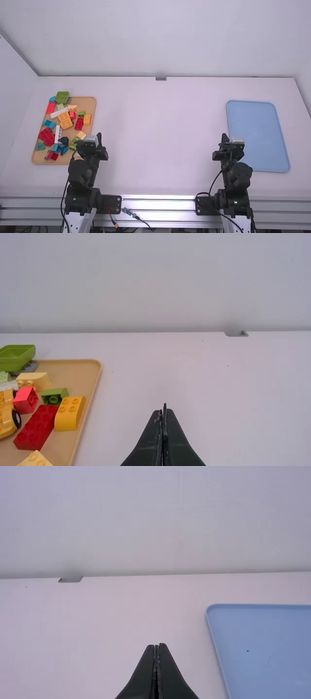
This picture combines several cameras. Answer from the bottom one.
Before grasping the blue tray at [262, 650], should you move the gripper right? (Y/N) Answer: Y
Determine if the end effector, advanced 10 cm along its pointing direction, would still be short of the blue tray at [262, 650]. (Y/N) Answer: Y
